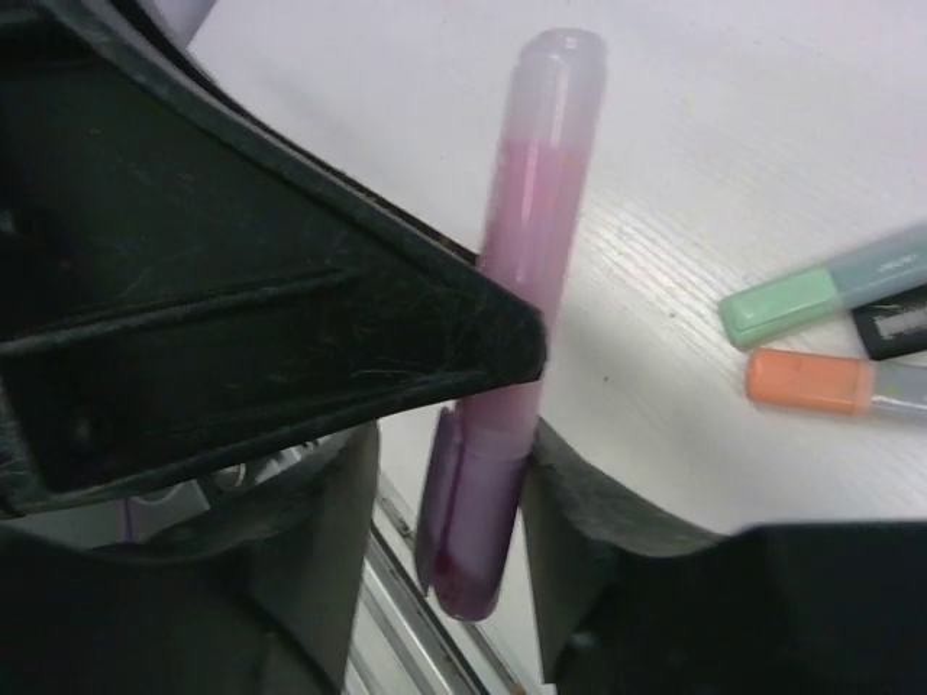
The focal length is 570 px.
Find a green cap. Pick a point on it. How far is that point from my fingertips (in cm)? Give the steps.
Where the fingertips would meet: at (446, 425), depth ≈ 14.9 cm
Green cap: at (764, 312), depth ≈ 24.2 cm
Ahead = object depth − fingertip depth = 24.2 − 14.9 = 9.3 cm
Right of the fingertips ≈ 13.2 cm
Down from the fingertips ≈ -3.6 cm
Total distance = √(ahead² + right² + down²) = √(9.3² + 13.2² + (-3.6)²) = 16.5 cm
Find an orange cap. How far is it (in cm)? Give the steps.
Pixel: (797, 380)
Edge pixels: (805, 409), (813, 355)
Apparent size = √((813 − 805)² + (409 − 355)²) = 55 px
Physical size ≈ 2.2 cm
Depth = focal length × physical size / apparent size = 570 × 2.2 / 55 = 22.8 cm
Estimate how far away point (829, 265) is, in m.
0.239
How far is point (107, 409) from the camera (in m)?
0.091
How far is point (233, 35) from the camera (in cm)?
49.2
